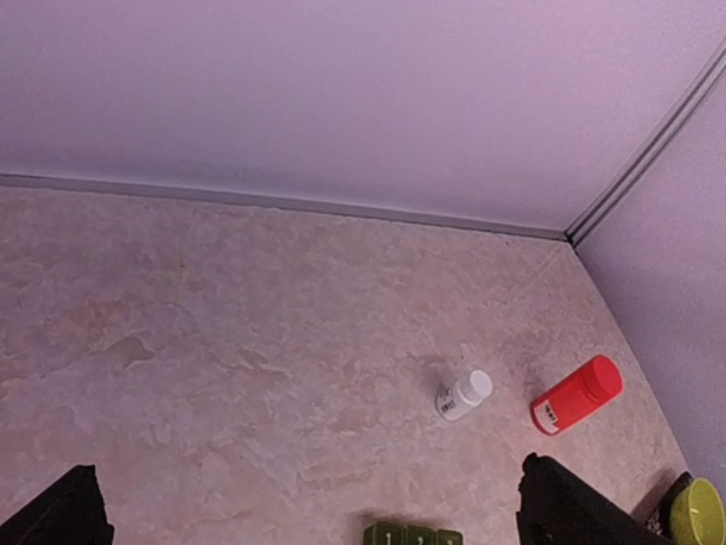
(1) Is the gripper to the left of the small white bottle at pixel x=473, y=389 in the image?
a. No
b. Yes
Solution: b
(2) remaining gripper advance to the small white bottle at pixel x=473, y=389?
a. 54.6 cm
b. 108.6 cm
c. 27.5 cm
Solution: c
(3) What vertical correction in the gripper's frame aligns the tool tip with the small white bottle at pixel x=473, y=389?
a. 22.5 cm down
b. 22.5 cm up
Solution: a
